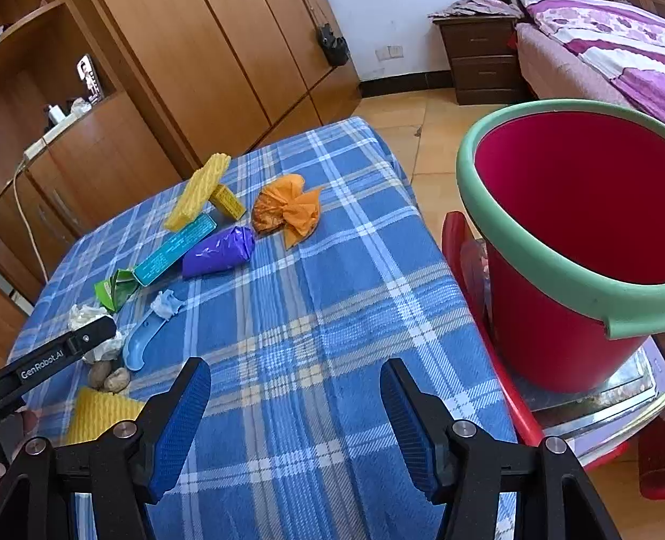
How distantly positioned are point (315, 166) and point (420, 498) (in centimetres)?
32.9

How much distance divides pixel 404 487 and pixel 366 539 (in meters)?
0.029

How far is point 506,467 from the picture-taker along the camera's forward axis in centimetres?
6.5

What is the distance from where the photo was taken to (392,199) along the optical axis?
26.9cm

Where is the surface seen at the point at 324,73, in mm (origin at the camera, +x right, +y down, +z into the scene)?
(-18, -1045, 1539)

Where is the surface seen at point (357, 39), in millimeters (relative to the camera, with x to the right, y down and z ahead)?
(202, -1506, 1784)

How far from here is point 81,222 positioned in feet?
2.222

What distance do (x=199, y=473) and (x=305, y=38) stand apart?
175.3 centimetres

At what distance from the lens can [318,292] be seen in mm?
223

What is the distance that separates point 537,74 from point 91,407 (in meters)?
1.633

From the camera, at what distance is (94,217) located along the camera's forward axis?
0.696 metres

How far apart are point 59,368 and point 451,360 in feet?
0.738

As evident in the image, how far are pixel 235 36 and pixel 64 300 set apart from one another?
105.7 cm

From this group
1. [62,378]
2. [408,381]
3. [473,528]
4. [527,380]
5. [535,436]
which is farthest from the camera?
[527,380]

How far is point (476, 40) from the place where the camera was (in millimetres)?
1290

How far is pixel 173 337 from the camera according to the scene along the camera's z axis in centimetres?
23.7

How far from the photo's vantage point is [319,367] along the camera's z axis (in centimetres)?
18.3

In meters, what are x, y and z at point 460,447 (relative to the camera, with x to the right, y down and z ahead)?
(0.033, 0.043, 0.069)

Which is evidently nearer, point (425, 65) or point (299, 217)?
point (299, 217)

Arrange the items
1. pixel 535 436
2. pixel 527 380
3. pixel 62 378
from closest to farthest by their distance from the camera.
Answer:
pixel 535 436
pixel 62 378
pixel 527 380

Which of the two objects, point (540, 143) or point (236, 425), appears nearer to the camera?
point (236, 425)

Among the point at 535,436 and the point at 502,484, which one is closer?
the point at 502,484

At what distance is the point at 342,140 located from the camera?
1.264 ft
